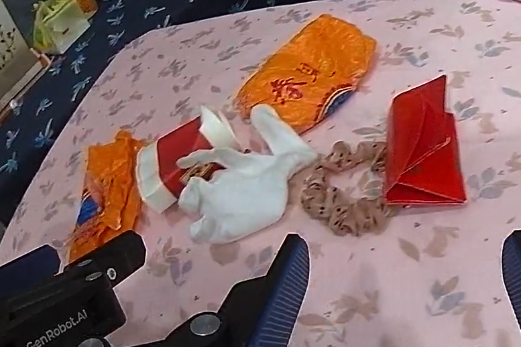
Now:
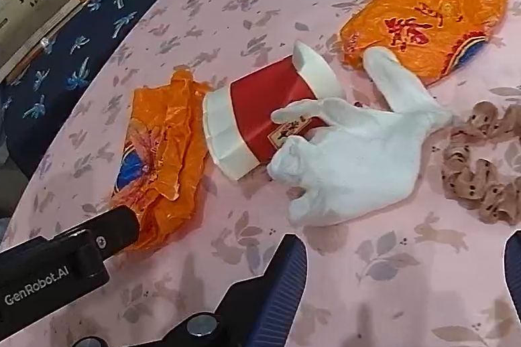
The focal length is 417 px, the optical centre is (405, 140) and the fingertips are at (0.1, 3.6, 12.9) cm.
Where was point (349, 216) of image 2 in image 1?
[239, 235]
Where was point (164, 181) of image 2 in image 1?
[110, 216]
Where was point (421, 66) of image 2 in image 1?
[296, 117]
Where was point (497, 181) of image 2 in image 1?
[342, 203]
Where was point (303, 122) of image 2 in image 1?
[205, 167]
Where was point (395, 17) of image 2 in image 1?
[277, 79]
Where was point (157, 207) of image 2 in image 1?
[105, 236]
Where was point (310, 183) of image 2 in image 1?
[208, 212]
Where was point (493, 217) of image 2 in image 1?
[341, 230]
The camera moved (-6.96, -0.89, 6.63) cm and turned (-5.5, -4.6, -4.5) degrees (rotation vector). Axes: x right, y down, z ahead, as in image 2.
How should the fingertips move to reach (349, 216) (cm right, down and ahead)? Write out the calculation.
In image 1: (239, 235)
Lens distortion: too large to triangulate
Estimated depth ≈ 22.1 cm
Right of the camera ≈ -3.1 cm
Down from the camera ≈ 4.1 cm
Offset = (right, down, depth) - fingertips = (-3.1, 4.1, 22.1) - (0.1, 3.6, 12.9) = (-3.2, 0.5, 9.2) cm
Between the fingers? no
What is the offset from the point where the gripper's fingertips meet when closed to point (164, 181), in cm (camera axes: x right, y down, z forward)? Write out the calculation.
In image 1: (110, 216)
Lens distortion: too large to triangulate
Estimated depth ≈ 22.1 cm
Right of the camera ≈ -14.6 cm
Down from the camera ≈ 2.5 cm
Offset = (right, down, depth) - fingertips = (-14.6, 2.5, 22.1) - (0.1, 3.6, 12.9) = (-14.7, -1.1, 9.2) cm
Between the fingers? no
